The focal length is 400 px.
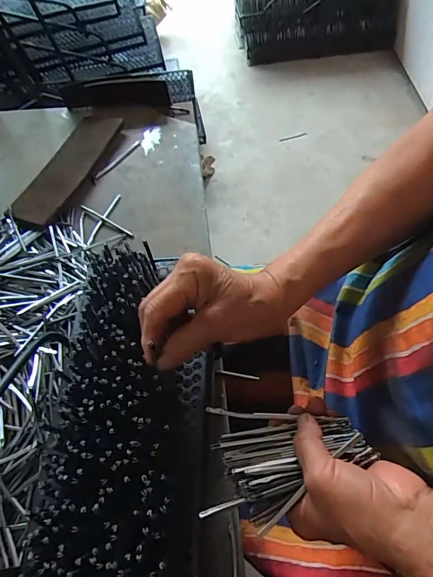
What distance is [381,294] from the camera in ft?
1.243

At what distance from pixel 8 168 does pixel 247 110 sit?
3.556 feet

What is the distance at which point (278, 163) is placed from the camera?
1.394 m

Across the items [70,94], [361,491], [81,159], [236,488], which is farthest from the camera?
[70,94]

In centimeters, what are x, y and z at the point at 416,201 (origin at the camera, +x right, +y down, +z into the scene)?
(16.5, -7.1, 33.1)

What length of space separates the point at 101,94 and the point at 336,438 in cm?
68.6

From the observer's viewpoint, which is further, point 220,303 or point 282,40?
point 282,40

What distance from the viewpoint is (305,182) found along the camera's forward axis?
1345 millimetres

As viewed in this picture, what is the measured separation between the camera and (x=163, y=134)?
689 mm

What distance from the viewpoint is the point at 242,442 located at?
32.6cm

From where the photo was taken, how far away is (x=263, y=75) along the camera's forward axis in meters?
1.678

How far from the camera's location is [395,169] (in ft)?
1.078

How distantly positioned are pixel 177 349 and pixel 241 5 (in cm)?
176.4

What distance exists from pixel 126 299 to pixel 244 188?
1044mm

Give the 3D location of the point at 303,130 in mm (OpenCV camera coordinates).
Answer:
(316, -573, 1455)

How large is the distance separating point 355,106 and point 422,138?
1.306 m

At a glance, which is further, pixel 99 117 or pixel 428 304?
pixel 99 117

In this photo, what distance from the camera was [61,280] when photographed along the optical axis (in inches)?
21.10

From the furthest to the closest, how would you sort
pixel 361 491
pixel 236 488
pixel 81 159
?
pixel 81 159, pixel 236 488, pixel 361 491

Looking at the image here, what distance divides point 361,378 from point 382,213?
153 mm

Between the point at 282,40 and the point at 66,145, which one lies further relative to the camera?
the point at 282,40

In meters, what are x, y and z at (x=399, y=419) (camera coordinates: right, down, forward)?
(0.137, 0.098, 0.298)

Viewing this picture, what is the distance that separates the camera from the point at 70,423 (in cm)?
32.6
